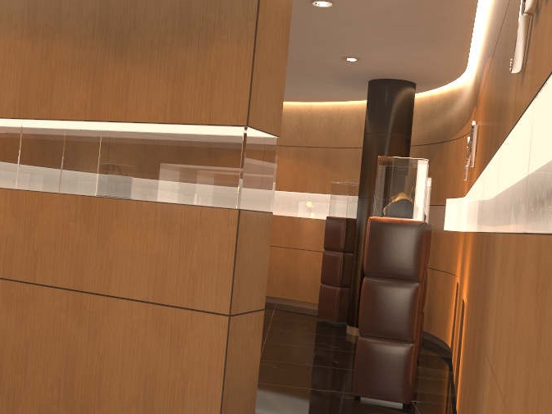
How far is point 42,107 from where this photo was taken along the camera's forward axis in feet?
13.2

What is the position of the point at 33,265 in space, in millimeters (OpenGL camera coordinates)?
(-1352, -324, -3992)

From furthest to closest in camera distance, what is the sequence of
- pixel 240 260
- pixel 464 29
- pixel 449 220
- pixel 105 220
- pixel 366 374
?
pixel 449 220, pixel 464 29, pixel 366 374, pixel 105 220, pixel 240 260

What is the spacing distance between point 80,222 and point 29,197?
0.39 m

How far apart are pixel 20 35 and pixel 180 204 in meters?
1.46

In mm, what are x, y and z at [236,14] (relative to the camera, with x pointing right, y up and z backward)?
(-194, 946, -3560)

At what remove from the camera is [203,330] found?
355cm

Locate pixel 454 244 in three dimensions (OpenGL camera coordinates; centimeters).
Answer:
(213, -45, -882)

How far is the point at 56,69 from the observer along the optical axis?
3993 mm

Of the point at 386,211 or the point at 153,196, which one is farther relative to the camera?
the point at 386,211

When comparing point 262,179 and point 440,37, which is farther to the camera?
point 440,37

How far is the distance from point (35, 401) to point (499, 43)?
10.7 feet

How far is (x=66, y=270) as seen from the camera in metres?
3.90

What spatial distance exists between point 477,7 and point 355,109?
512 centimetres

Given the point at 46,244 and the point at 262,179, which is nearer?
the point at 262,179

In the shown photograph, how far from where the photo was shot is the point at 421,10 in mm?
6314

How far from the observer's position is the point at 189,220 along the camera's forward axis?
11.9 ft

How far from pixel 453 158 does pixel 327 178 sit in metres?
2.76

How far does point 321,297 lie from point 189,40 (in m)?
7.24

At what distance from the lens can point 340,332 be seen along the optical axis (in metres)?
9.54

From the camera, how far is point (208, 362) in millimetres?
3530

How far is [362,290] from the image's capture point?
5967mm

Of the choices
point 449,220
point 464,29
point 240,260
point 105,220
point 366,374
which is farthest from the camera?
point 449,220
